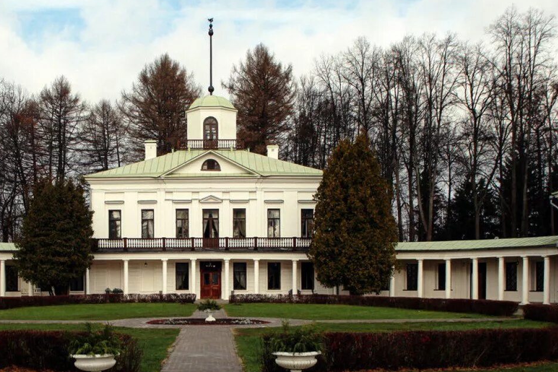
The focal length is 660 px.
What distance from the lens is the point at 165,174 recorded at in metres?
44.0

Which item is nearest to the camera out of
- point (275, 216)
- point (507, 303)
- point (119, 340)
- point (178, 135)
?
point (119, 340)

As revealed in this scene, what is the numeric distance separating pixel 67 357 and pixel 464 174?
43.2 metres

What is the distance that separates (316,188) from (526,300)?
14801 millimetres

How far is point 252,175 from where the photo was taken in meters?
44.8

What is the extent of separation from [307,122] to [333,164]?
595 inches

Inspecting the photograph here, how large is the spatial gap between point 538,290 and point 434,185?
10873mm

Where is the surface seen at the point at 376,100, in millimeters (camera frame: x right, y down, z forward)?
(7278, -6420, 51490)

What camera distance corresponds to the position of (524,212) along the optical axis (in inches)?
1722

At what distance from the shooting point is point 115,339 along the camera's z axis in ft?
39.2

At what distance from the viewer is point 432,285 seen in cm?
4551

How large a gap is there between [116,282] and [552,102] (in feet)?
100

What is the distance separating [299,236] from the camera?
44877mm

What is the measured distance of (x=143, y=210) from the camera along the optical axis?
4486cm

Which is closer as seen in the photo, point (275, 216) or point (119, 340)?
point (119, 340)

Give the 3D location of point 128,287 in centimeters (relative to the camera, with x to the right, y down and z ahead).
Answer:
(-1011, 680, 4338)

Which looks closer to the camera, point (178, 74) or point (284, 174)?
point (284, 174)

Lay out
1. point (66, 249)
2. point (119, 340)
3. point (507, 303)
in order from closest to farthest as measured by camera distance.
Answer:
point (119, 340) < point (507, 303) < point (66, 249)

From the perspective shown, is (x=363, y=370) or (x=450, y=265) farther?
(x=450, y=265)

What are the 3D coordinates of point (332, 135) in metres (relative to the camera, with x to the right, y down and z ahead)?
(4.31, -4.10, 54.98)

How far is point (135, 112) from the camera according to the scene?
56.8 metres

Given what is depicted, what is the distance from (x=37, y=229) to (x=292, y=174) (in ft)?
56.3

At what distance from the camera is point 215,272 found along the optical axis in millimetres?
44458
